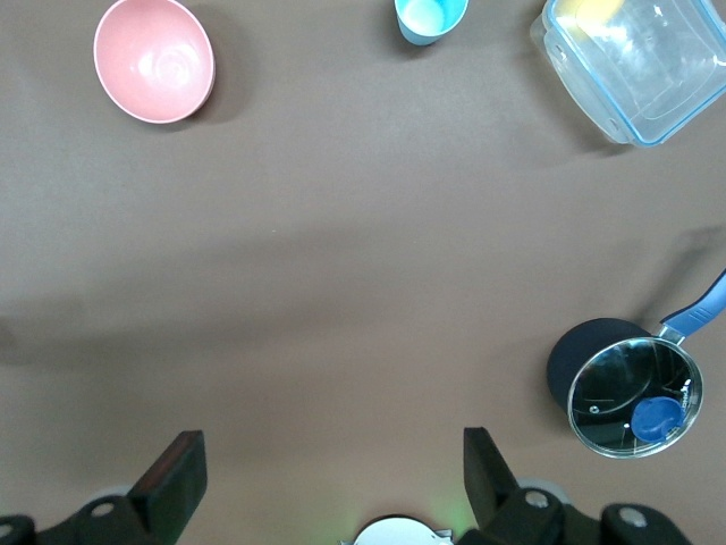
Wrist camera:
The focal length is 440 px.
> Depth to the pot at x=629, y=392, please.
Depth: 60.0 cm.
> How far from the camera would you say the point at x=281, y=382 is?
The camera is 64.4 cm from the point at x=281, y=382.
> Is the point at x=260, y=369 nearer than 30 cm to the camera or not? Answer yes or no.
no
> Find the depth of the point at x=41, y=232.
Roughly 59.7 cm from the viewpoint.
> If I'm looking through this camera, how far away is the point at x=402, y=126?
55.6 cm.
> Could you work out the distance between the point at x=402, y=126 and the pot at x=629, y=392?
Around 47.4 cm.
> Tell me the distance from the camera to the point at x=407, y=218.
Somewhere near 58.4 cm.
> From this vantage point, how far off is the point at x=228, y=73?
Around 54.4 cm.
